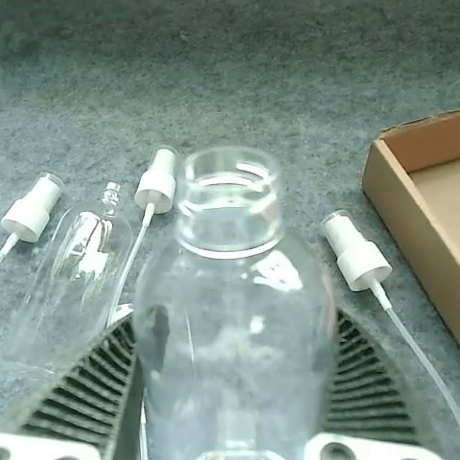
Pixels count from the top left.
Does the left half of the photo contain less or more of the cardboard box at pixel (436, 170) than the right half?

Less

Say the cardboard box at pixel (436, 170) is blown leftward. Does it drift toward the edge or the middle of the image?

The middle

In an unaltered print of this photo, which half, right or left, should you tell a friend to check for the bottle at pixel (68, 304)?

Left

